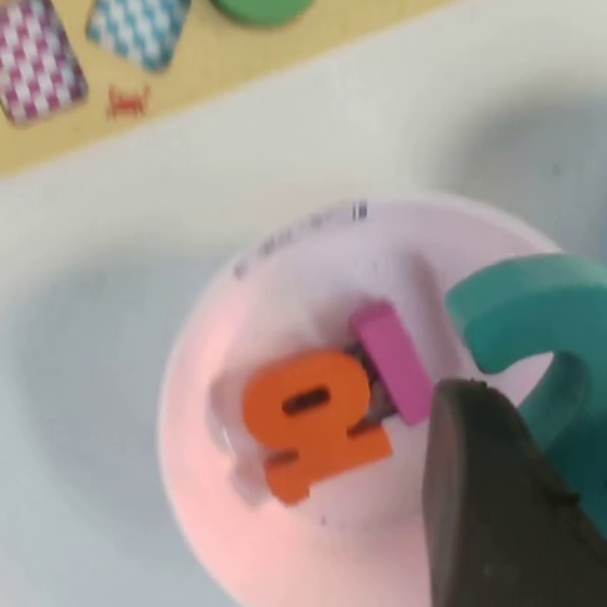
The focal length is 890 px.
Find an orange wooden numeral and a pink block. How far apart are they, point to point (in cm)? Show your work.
Orange wooden numeral: pixel (305, 404), depth ≈ 25.6 cm
Pink block: pixel (377, 327), depth ≈ 25.0 cm
Gap in the image plane ≈ 3.0 cm
Depth gap = 25.6 - 25.0 = 0.6 cm
Total distance = sqrt(gap in the image plane^2 + depth gap^2) = sqrt(3.0^2 + 0.6^2) = 3.1 cm
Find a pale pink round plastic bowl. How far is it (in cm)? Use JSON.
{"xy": [348, 548], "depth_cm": 26.5}
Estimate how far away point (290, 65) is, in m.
0.259
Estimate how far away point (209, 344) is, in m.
0.255
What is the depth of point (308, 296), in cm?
26.2
